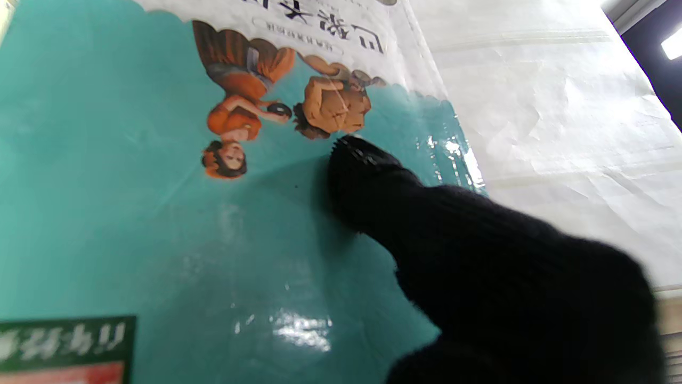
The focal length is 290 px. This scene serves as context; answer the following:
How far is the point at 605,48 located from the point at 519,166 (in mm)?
407

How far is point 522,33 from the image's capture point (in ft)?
2.270

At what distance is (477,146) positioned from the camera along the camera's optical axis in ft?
1.921

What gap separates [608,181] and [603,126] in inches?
5.14

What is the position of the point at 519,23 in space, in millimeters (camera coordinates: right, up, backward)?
(468, 409, -704)

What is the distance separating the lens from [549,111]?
63.7 centimetres

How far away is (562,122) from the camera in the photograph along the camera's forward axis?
2.086 ft

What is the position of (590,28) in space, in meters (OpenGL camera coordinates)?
(0.643, 0.399, -0.700)

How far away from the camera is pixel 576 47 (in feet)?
2.236

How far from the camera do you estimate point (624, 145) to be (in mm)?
646

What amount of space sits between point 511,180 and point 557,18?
1.519ft

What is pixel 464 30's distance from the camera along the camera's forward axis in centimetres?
71.2

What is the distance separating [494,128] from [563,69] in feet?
0.824

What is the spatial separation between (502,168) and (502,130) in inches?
3.53

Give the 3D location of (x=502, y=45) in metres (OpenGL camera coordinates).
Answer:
(0.411, 0.346, -0.683)

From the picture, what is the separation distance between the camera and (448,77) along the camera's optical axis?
0.661 m

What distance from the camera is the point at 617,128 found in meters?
0.651

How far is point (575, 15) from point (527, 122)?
13.70 inches
